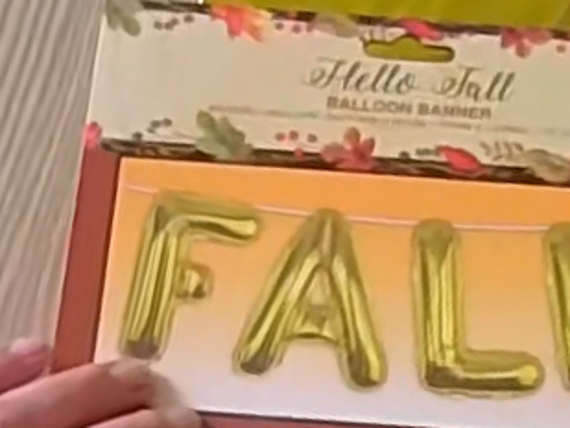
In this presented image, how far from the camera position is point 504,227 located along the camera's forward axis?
0.310m

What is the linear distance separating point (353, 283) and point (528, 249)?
0.168 feet

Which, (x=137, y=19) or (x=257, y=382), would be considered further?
(x=137, y=19)

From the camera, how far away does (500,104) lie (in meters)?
0.327

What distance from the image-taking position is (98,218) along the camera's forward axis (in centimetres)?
31.4

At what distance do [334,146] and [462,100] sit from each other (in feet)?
0.138

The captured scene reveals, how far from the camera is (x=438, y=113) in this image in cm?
32.6

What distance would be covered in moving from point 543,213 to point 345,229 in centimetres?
5.8

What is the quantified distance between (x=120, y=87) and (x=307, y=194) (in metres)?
0.068

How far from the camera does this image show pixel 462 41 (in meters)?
0.337

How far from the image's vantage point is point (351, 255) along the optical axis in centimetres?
30.8

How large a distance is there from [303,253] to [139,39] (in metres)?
0.088

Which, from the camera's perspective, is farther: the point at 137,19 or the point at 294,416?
the point at 137,19

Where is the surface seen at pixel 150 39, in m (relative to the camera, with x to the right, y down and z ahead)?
(-0.042, -0.055, 0.337)

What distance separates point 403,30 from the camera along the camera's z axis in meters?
0.339

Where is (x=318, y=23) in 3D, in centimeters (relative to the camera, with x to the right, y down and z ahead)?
(1.0, -6.0, 33.9)

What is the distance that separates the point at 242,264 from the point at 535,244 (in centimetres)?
8.5

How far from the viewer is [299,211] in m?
0.314

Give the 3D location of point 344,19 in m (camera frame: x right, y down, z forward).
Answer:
(0.019, -0.061, 0.339)

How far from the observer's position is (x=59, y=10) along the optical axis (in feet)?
1.124
